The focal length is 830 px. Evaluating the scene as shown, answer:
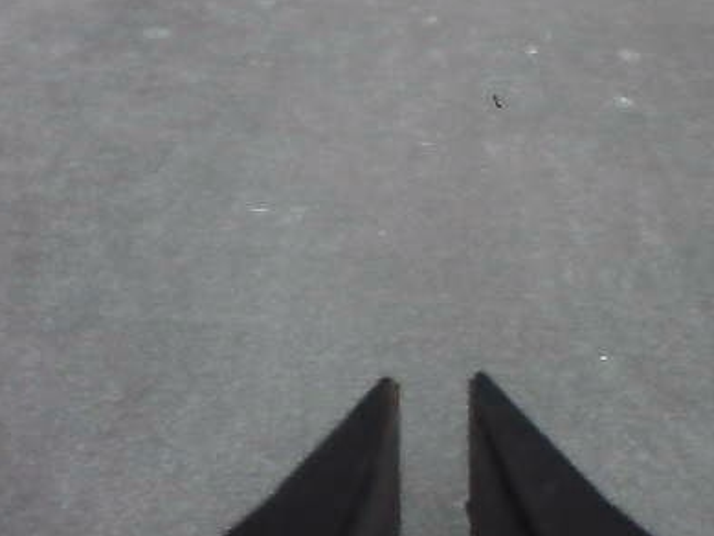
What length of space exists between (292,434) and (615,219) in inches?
7.39

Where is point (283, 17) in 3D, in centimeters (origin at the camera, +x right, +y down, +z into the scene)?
(-5.0, -17.0, 56.0)

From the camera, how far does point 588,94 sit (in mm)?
482

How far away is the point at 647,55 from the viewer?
1.743 feet

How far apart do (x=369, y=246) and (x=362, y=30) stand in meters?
0.244

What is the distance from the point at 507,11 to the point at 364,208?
0.921ft

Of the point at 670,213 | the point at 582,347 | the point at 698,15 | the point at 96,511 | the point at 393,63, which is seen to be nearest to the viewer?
the point at 96,511

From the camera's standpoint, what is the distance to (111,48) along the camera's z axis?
19.97 inches

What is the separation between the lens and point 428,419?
10.96 inches

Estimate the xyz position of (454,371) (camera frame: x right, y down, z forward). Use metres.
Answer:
(0.034, 0.037, 0.297)

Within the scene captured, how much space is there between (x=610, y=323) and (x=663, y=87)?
23.7cm

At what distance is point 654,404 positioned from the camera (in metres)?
0.285

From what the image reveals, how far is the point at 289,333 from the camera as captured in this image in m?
0.311

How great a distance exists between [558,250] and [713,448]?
112mm

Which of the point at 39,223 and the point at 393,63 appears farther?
the point at 393,63

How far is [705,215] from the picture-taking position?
38.0 cm

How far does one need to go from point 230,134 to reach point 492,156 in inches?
5.28

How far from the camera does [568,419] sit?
27.9cm

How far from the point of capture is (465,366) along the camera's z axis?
11.74 inches

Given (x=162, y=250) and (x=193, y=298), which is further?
(x=162, y=250)

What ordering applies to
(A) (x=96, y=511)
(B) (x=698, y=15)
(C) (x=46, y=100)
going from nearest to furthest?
1. (A) (x=96, y=511)
2. (C) (x=46, y=100)
3. (B) (x=698, y=15)

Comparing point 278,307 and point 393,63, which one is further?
point 393,63

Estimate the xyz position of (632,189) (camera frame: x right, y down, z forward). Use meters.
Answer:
(0.135, -0.038, 0.397)
